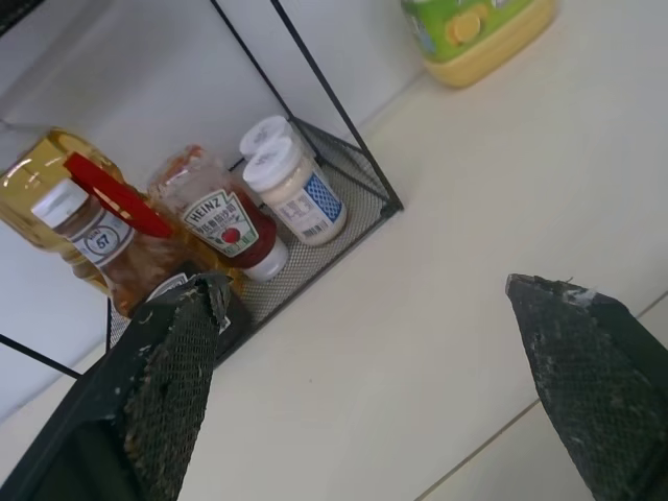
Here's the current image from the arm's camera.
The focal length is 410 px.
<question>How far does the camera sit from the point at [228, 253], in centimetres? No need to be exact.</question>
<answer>Approximately 42 cm.</answer>
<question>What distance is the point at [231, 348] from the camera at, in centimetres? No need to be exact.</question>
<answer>Roughly 40 cm from the viewpoint.</answer>
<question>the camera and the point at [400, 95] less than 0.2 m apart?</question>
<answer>no</answer>
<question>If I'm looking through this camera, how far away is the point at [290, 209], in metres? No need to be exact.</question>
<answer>Somewhere near 0.40 m.</answer>
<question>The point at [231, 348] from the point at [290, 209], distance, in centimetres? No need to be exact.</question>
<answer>15 cm</answer>
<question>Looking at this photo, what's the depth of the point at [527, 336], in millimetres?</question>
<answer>Approximately 90 mm.</answer>
